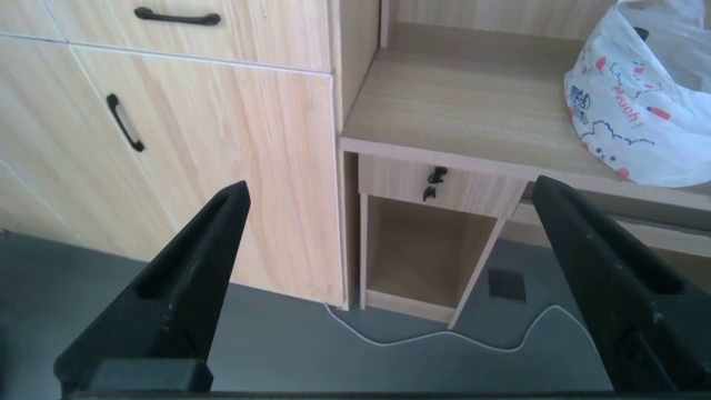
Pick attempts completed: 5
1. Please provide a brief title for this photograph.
Gripper Facing Wooden Furniture
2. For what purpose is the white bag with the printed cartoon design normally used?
It is normally used for carrying or holding items.
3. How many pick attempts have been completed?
The number of completed pick attempts is 5.
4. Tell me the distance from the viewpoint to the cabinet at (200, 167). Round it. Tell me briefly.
Roughly 0.70 metres.
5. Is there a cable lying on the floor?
Yes, a pale cable is lying on the floor.
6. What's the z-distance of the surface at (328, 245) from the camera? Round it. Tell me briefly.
Roughly 0.81 metres from the viewpoint.
